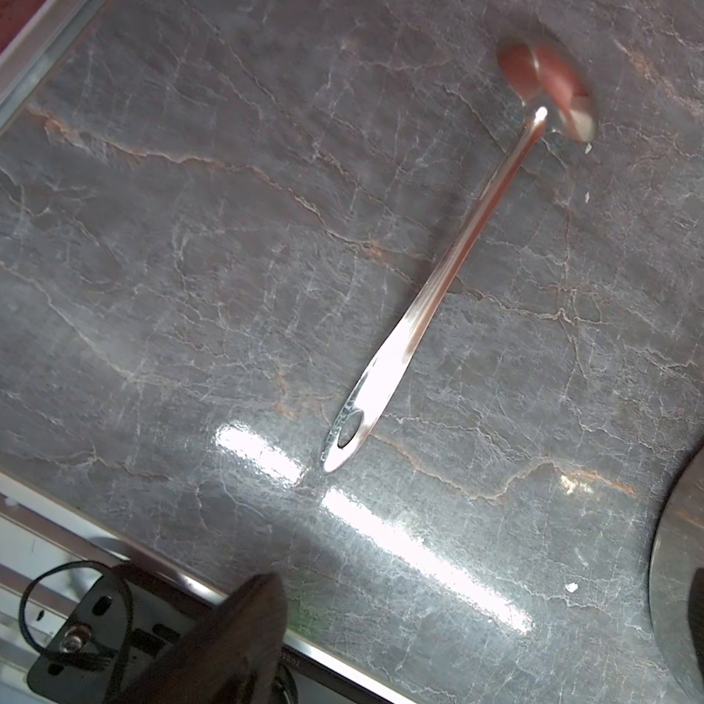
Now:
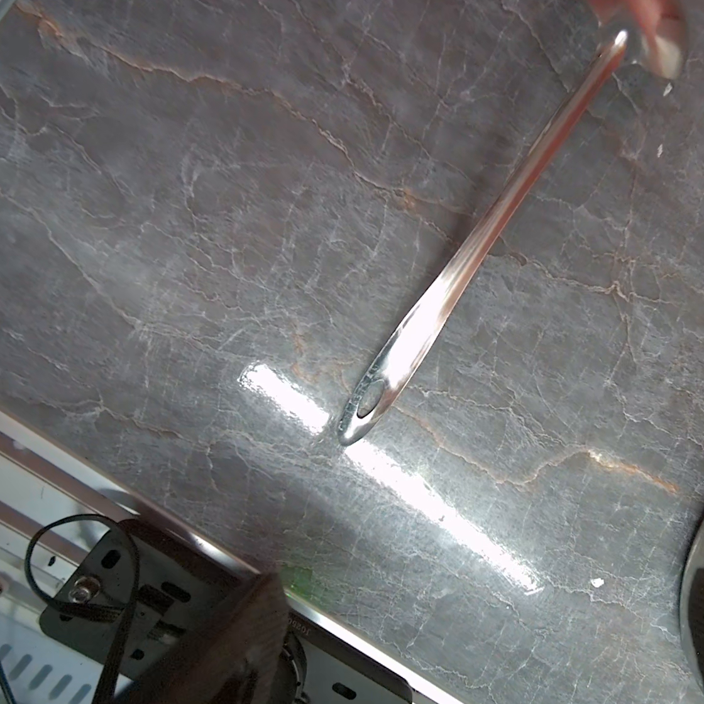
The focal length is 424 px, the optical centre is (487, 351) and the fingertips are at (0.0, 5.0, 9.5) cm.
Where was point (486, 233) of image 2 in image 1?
[444, 274]
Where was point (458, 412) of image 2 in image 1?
[430, 435]
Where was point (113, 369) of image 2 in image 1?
[106, 420]
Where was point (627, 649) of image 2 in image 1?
[605, 651]
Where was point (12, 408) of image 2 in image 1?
[6, 465]
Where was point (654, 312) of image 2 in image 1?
[597, 333]
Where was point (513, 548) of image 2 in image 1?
[491, 560]
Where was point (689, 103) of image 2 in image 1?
[607, 158]
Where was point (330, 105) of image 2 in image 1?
[303, 175]
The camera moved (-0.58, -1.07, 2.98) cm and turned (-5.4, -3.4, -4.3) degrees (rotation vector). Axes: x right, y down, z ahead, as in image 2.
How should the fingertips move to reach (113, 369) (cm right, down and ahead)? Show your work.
Match in image 1: (106, 420)
Lens distortion: small
Corrected for the turn = (106, 420) rotated by (5.4, 3.4, 4.3) degrees = (149, 351)
Shift in x = 149 - 113 = 36 px
Pixels from centre = 149 - 487 = -338 px
Depth = (focal length * move right - pixels from centre * move ahead) / shift = (424 * (-0.58) - (-338) * 2.98) / 36 = (-245.92 - (-1007.24)) / 36 = 761.32 / 36 = 21.1 cm
Right of the camera = (x - centre x) * depth / focal length = (113 - 487) * 21.1 / 424 = -18.6 cm
Down from the camera = (y - centre y) * depth / focal length = (369 - 351) * 21.1 / 424 = 0.9 cm
Offset = (right, down, depth) - fingertips = (-18.6, 0.9, 21.1) - (0.0, 5.0, 9.5) = (-18.6, -4.1, 11.6) cm
Is that point where the fingertips would close? no
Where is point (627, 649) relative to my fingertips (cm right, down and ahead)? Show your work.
Match in image 1: (605, 651)
Lens distortion: small
Corrected for the turn = (605, 651) rotated by (5.4, 3.4, 4.3) degrees = (604, 607)
Shift in y = 607 - 649 = -42 px
Pixels from centre = 607 - 351 = 256 px
Depth = (focal length * move down - pixels from centre * move ahead) / shift = (424 * (-1.07) - 256 * 2.98) / (-42) = (-453.68 - 762.88) / (-42) = -1216.56 / (-42) = 29.0 cm
Right of the camera: about 9.6 cm
Down from the camera: about 19.1 cm
Offset = (right, down, depth) - fingertips = (9.6, 19.1, 29.0) - (0.0, 5.0, 9.5) = (9.6, 14.1, 19.5) cm
Is that point where the fingertips would close? no
